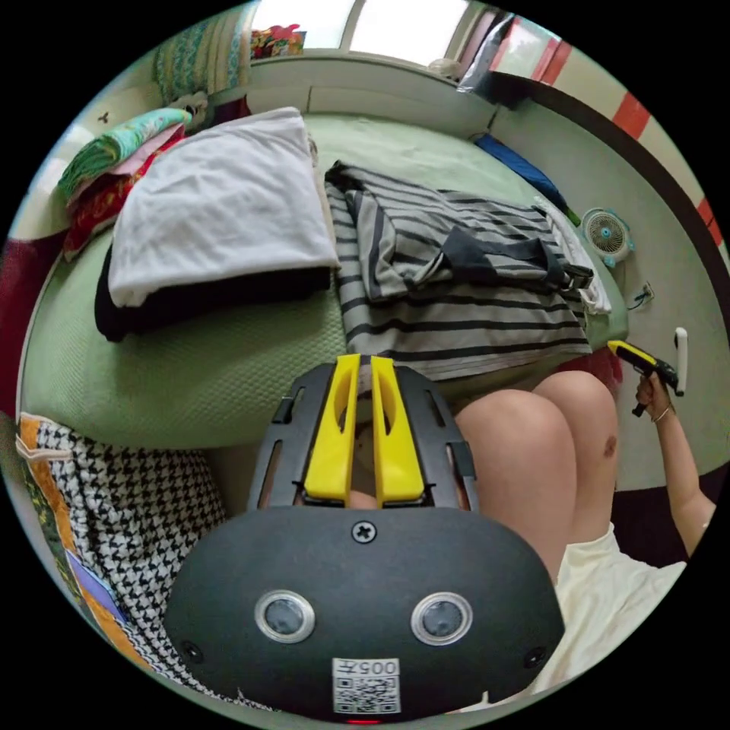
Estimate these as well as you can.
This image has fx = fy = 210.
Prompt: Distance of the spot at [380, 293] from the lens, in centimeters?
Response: 19.5 cm, roughly.

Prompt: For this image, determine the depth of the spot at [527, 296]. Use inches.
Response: The camera is 9.9 in from the spot at [527, 296].

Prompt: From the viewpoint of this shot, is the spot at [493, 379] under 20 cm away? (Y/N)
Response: N.

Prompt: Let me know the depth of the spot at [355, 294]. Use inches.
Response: I'd estimate 8.1 in.

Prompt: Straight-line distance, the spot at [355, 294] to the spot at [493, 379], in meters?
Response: It comes to 0.201 m.

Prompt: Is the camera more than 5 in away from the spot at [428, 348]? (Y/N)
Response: Y.

